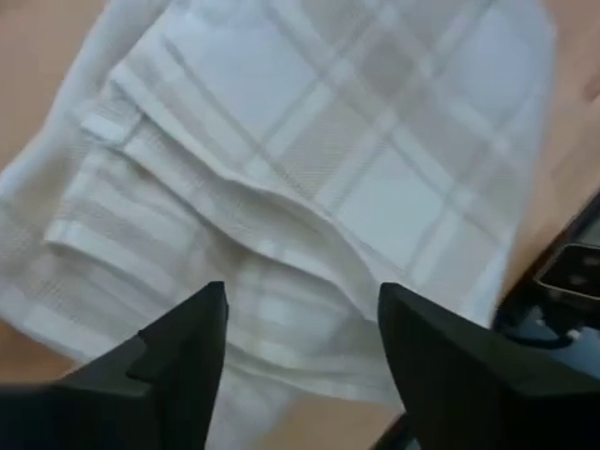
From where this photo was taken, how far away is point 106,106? approximately 12.1 cm
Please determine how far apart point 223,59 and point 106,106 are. approximately 4.3 cm
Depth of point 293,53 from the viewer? approximately 15.0 cm
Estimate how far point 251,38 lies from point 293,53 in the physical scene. approximately 1.6 cm
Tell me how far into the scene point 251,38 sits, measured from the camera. approximately 14.4 cm
